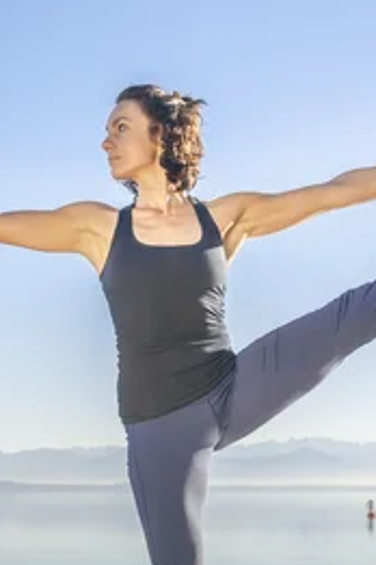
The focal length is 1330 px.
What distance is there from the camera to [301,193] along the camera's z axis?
14.0 feet

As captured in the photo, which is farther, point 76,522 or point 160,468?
point 76,522

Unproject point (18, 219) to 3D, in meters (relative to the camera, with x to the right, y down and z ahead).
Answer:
(-0.55, -0.20, 4.31)

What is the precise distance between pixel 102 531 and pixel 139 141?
60367 millimetres

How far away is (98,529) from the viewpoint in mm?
66144

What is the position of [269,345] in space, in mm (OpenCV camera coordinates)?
(251, 194, 4112)

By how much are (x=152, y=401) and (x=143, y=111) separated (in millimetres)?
940

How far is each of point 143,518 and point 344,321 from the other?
0.94 m

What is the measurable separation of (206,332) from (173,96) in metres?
0.78

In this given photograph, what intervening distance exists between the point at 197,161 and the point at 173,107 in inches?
7.5

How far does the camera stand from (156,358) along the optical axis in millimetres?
4174

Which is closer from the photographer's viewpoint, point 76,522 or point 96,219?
point 96,219

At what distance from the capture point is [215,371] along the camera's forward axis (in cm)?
418

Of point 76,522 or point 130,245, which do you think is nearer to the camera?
point 130,245

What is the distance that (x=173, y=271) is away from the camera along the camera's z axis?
13.6ft

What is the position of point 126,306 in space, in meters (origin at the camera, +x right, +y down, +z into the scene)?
(-0.19, 0.07, 4.20)

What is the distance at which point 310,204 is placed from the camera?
4.26m

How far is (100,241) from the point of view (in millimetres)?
4375

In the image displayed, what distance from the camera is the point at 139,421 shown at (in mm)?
4224

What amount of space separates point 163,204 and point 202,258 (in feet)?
0.86

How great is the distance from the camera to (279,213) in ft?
14.2
